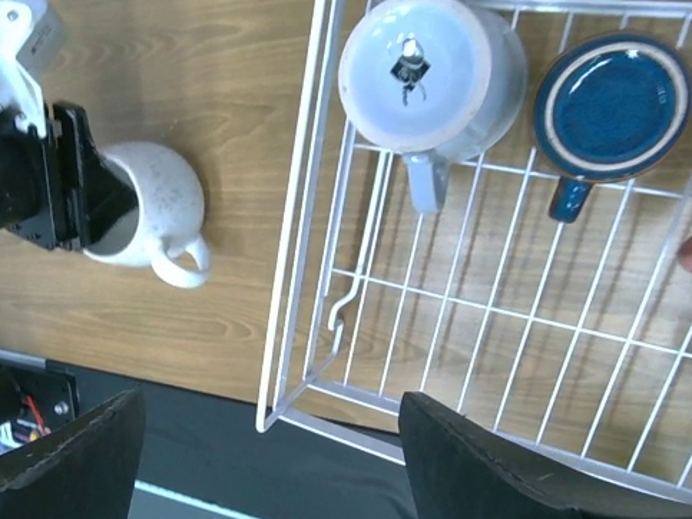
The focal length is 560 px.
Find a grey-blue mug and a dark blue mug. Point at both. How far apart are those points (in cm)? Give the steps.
Grey-blue mug: pixel (431, 68), depth ≈ 24.1 cm
Dark blue mug: pixel (611, 96), depth ≈ 22.5 cm
Difference across the image ≈ 7.2 cm
Depth difference = 24.1 − 22.5 = 1.6 cm
Total distance = √(difference across the image² + depth difference²) = √(7.2² + 1.6²) = 7.4 cm
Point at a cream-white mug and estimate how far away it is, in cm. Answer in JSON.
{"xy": [159, 204], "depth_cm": 39.8}
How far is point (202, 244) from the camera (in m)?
0.439
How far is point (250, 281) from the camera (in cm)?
47.2
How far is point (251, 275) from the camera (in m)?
0.470
